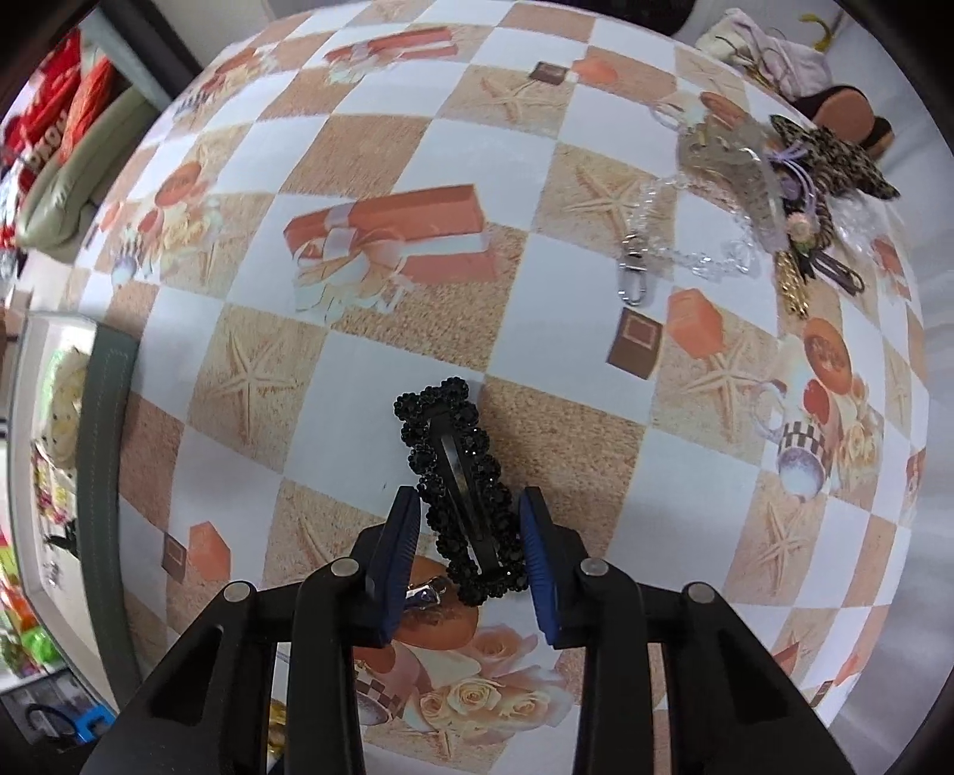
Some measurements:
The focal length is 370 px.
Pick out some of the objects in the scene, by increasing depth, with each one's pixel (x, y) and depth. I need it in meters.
black hair clip: [474, 523]; 0.117 m
clear beaded chain: [737, 256]; 0.135 m

